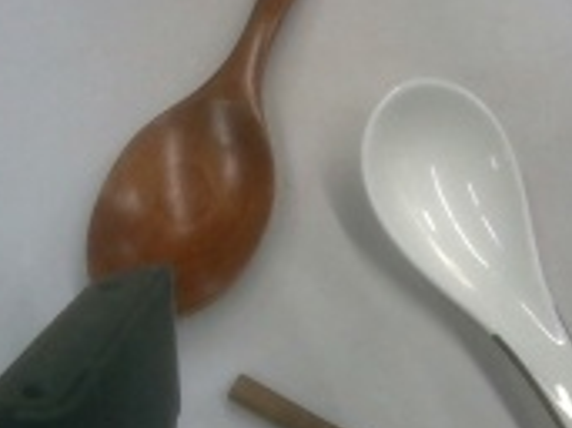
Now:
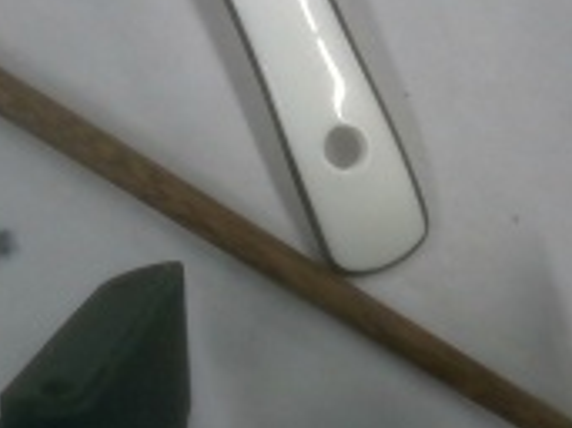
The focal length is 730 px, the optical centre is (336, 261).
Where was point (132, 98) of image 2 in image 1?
out of view
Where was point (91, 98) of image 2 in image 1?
out of view
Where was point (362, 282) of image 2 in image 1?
out of view
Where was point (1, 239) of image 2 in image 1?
out of view
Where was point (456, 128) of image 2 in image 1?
out of view
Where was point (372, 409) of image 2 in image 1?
out of view
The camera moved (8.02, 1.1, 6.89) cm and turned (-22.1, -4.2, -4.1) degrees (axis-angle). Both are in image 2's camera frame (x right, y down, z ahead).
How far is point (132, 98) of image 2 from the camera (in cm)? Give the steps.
Same point in image 1: out of view, so can't triangulate
Depth by eye ≈ 11.5 cm
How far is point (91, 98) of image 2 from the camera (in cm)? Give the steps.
Same point in image 1: out of view, so can't triangulate
Depth by eye ≈ 11.5 cm
